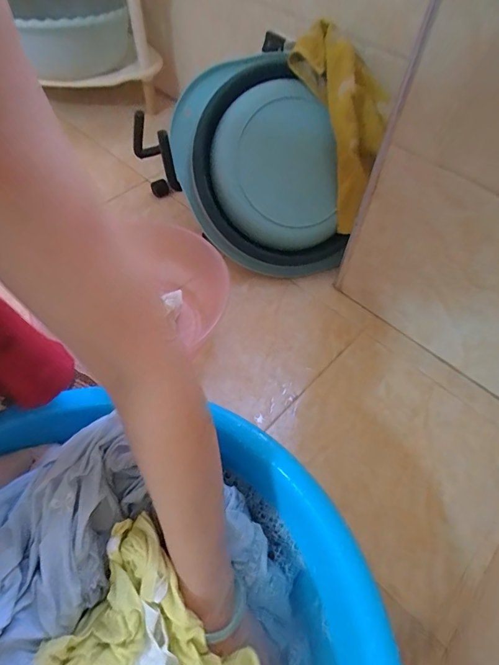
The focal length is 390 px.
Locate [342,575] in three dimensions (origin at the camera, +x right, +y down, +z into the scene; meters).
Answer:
(0.083, 0.215, 0.343)

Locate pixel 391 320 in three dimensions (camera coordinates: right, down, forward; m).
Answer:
(0.245, -0.021, 0.672)

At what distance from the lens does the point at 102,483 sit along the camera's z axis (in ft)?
1.059

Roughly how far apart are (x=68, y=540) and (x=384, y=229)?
52.6 centimetres

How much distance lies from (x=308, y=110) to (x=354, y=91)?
7.8 cm

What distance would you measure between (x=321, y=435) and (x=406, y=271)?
276 millimetres

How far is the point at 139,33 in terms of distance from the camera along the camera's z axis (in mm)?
883

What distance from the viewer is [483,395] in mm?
613

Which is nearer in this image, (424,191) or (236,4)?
(424,191)

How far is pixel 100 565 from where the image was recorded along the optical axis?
0.325m

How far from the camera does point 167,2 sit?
871 millimetres

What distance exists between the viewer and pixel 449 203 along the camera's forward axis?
0.467m

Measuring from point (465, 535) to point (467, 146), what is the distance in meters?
0.467

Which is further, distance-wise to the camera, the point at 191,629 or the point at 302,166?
the point at 302,166

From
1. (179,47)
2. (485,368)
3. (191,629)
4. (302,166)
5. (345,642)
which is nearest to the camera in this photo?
(191,629)

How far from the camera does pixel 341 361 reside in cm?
63.7

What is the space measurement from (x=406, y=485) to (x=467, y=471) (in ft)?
0.331

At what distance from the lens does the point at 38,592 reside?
0.292 metres

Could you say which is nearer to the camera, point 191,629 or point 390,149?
point 191,629

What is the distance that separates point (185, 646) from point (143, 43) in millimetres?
1111

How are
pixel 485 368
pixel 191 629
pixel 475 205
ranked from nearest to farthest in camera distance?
1. pixel 191 629
2. pixel 475 205
3. pixel 485 368

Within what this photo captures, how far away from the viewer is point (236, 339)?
2.137ft

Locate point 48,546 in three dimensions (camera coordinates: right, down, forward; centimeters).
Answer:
(-15.1, 16.1, 29.3)
